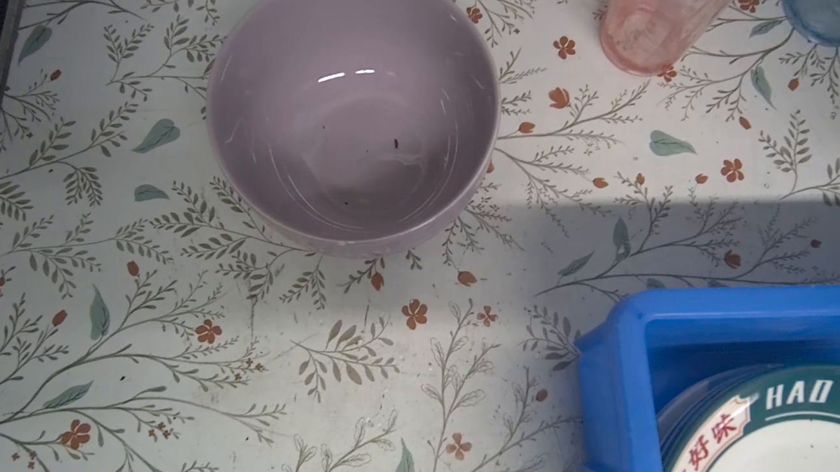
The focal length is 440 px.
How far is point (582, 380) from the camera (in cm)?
25.5
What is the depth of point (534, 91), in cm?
30.9
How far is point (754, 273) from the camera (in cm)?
28.3
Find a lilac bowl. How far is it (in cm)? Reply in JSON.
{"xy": [351, 106], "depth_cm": 30.1}
